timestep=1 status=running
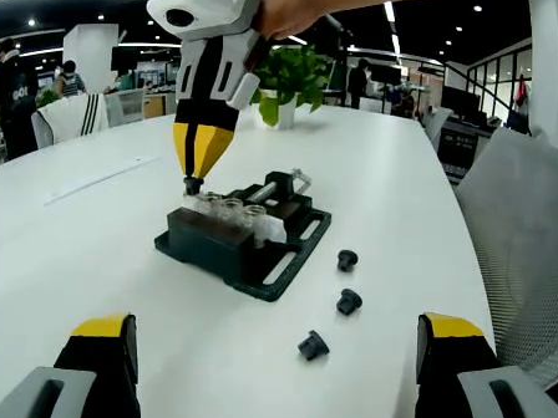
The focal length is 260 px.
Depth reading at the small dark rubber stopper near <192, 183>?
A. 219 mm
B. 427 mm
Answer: A
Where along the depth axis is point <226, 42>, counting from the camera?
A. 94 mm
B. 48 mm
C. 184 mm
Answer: C
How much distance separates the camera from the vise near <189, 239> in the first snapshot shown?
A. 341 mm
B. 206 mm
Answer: B
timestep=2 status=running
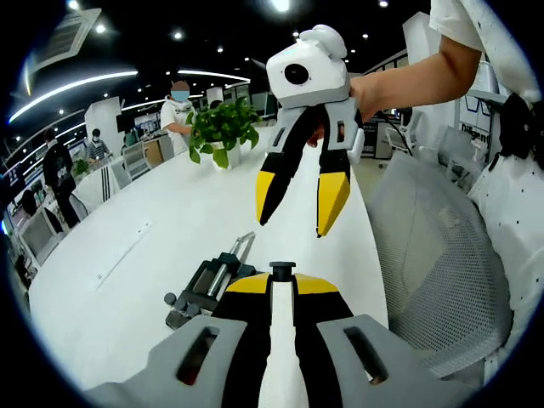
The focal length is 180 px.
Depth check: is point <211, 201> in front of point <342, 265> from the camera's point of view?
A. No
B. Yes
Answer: A
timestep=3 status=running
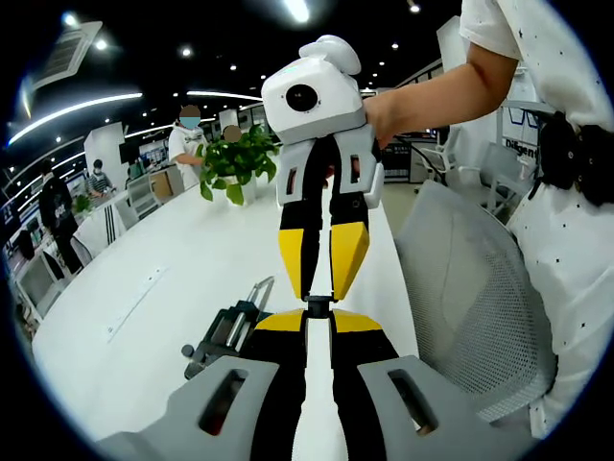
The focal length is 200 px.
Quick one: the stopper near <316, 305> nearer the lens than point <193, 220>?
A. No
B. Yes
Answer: B
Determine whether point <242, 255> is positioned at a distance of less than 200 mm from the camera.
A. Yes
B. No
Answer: B
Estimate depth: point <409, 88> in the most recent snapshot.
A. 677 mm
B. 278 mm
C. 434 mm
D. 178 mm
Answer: D
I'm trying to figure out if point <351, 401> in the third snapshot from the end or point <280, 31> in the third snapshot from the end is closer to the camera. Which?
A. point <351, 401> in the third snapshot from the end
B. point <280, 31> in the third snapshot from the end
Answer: A
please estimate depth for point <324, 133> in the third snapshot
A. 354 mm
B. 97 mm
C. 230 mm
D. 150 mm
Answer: D
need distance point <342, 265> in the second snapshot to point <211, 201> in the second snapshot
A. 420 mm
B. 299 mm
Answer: A
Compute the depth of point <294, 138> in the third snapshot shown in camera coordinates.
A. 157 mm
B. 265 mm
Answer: A
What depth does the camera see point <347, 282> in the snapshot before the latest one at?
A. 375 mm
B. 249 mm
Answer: B
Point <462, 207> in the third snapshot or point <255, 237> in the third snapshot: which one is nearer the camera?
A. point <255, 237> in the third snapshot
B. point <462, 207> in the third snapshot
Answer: B
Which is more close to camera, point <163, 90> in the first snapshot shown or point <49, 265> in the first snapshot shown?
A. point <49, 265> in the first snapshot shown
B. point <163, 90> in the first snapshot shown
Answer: A
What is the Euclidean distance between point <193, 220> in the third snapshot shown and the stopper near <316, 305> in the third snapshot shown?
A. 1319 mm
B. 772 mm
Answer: B
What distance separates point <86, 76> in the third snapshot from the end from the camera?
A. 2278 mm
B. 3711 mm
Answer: B
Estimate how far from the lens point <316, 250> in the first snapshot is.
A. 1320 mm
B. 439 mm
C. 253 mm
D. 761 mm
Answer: C
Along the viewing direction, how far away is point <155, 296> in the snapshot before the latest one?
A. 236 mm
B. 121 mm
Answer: A
